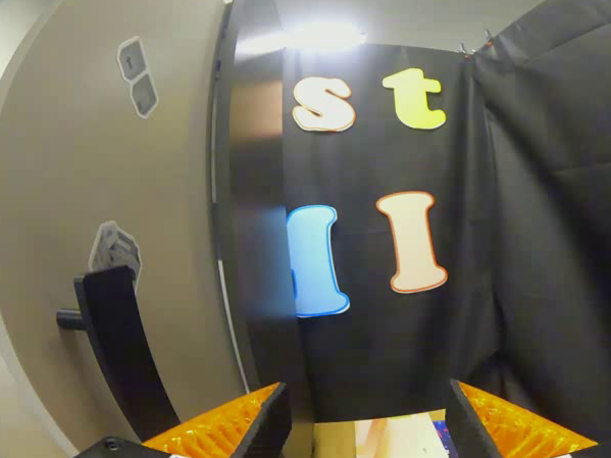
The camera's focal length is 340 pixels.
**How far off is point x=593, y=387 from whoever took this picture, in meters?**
0.416 meters

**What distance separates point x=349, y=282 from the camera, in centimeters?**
82.7 centimeters

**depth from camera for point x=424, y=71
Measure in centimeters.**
92.9 centimeters

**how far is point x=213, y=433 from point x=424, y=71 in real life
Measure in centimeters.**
116.8 centimeters

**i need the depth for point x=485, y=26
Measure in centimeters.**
84.0 centimeters

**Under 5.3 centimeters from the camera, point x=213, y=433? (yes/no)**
no

